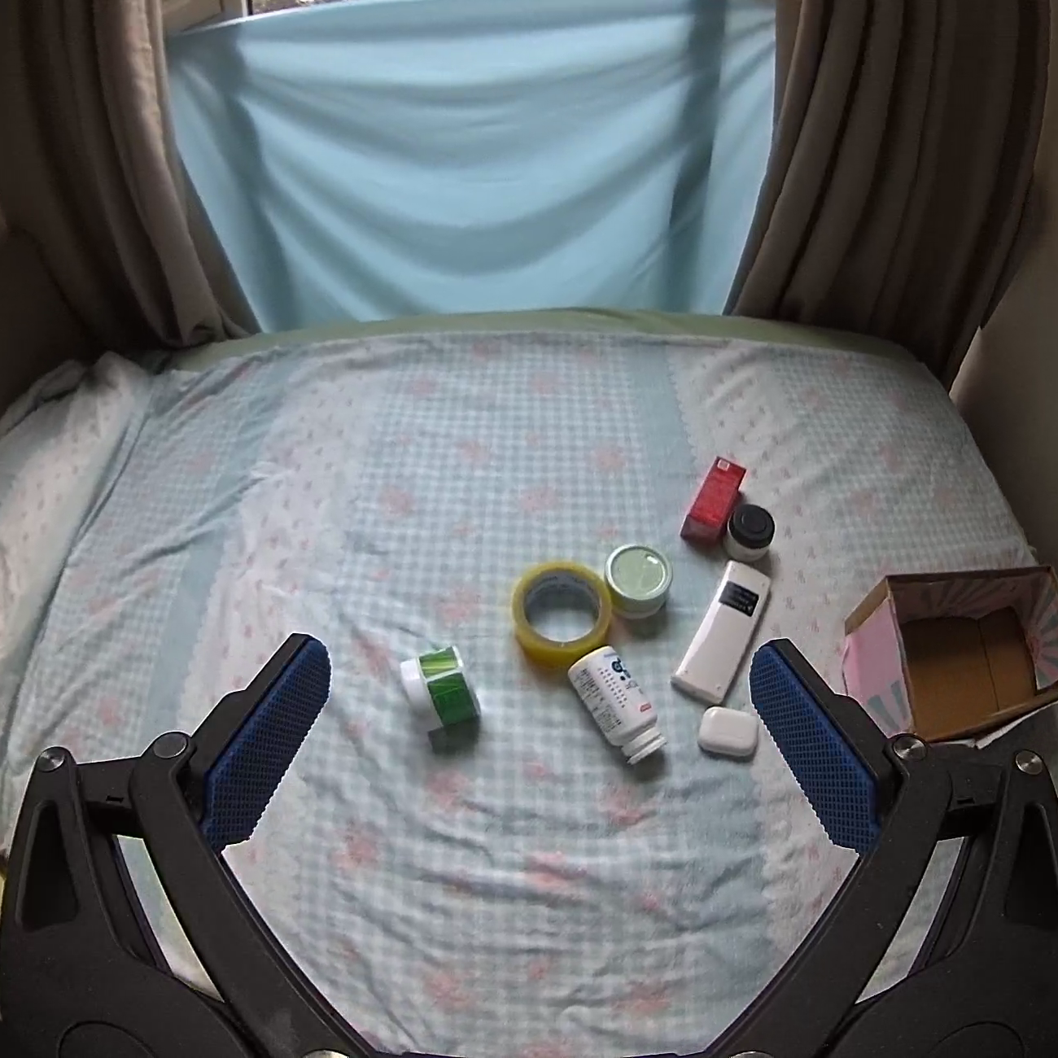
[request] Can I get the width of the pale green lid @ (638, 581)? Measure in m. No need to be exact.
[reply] Roughly 0.07 m.
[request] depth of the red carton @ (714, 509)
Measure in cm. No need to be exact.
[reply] Approximately 54 cm.
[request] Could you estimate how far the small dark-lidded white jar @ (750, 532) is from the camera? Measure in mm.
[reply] The small dark-lidded white jar @ (750, 532) sits about 512 mm away.
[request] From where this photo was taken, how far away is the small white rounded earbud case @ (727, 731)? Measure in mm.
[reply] The small white rounded earbud case @ (727, 731) sits about 407 mm away.
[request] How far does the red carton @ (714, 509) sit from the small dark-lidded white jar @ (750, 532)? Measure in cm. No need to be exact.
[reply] Roughly 5 cm.
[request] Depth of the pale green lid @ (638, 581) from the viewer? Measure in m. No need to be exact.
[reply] About 0.49 m.
